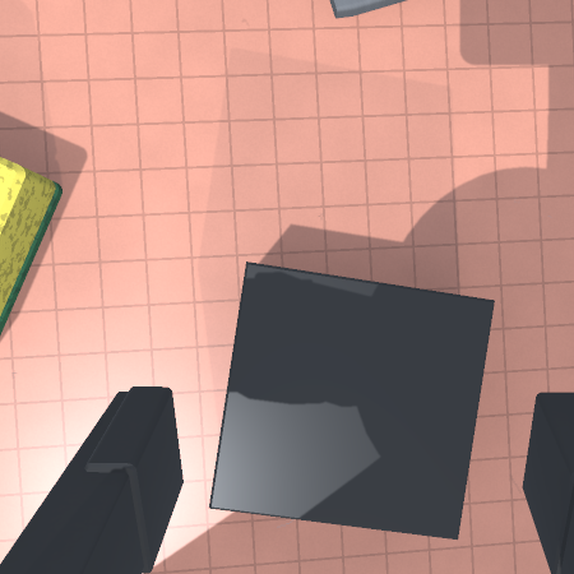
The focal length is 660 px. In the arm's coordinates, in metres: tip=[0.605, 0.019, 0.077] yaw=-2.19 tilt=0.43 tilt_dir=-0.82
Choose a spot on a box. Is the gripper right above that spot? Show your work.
Box: pixel (351, 402)
Where the gripper would land: (334, 392)
Gap right in the picture: about 0.006 m
Gap up in the picture: about -0.003 m
Picture right, in the arm's axes = (cos(yaw), sin(yaw)) = (cos(-2.19), sin(-2.19)) = (-0.580, -0.814)
Picture up, in the arm's axes = (-sin(yaw), cos(yaw)) = (0.814, -0.580)
Move = gap right * picture right + gap up * picture up = 0.006 * (-0.580, -0.814) + (-0.003) * (0.814, -0.580) = (-0.006, -0.003) m
New position = tip + move = (0.605, 0.019) + (-0.006, -0.003) = (0.599, 0.016) m
Distance to move = sqrt((-0.006)^2 + (-0.003)^2) = 0.007 m
Lined up (within 0.02 m)? 0.007 < 0.02, so yes
